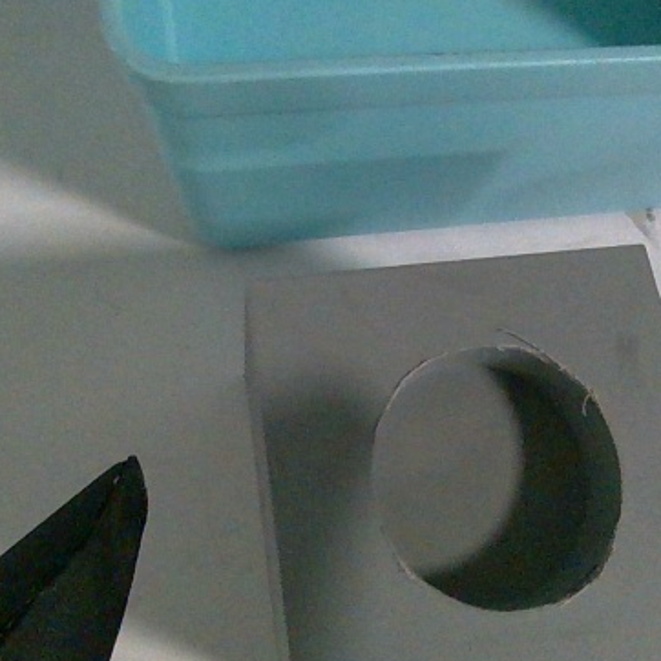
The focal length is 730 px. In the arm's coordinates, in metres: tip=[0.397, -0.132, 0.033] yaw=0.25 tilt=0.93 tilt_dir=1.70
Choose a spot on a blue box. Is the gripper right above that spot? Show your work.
Blue box: pixel (508, 86)
Spot straight below the gripper: (376, 504)
Offset right in the picture ≈ 0.023 m
Offset up in the picture ≈ 0.081 m
Picture right, in the arm's axes = (cos(yaw), sin(yaw)) = (cos(0.25), sin(0.25)) = (0.969, 0.247)
Picture up, in the arm's axes = (-sin(yaw), cos(yaw)) = (-0.247, 0.969)
Move = offset right · picture right + offset up · picture up = 0.023 · (0.969, 0.247) + 0.081 · (-0.247, 0.969) = (0.002, 0.084) m
Target = tip + move = (0.397, -0.132) + (0.002, 0.084) = (0.399, -0.048) m
Distance to move = √(0.002² + 0.084²) = 0.084 m
Lined up (within 0.02 m)? 0.084 ≥ 0.02, so no
